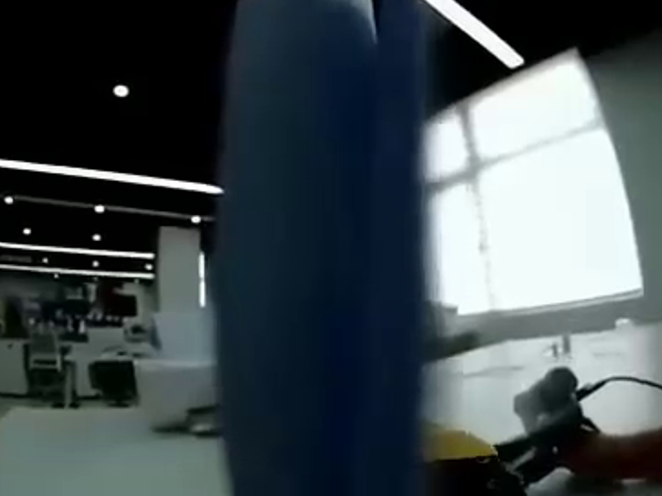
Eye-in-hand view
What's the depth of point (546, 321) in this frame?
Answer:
242.5 centimeters
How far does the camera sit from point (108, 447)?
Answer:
57.5 centimeters
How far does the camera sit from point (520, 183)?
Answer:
270.4 centimeters
